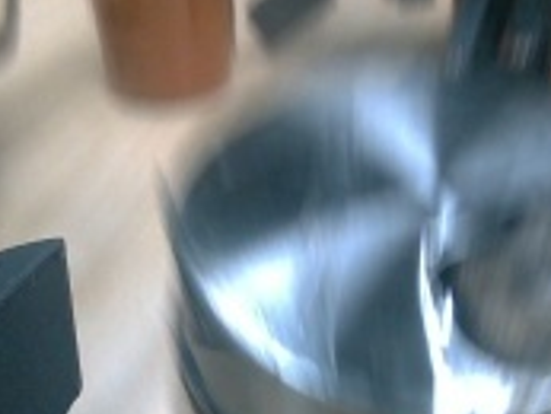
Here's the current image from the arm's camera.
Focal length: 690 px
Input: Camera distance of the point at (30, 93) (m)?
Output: It's about 0.417 m away.
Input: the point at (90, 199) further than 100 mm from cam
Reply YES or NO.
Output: YES.
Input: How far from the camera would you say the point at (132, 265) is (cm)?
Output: Somewhere near 30.7 cm.
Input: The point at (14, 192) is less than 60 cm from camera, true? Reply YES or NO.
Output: YES.
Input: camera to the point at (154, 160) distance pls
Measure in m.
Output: About 0.368 m.
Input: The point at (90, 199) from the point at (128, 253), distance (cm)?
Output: Just about 4.5 cm.
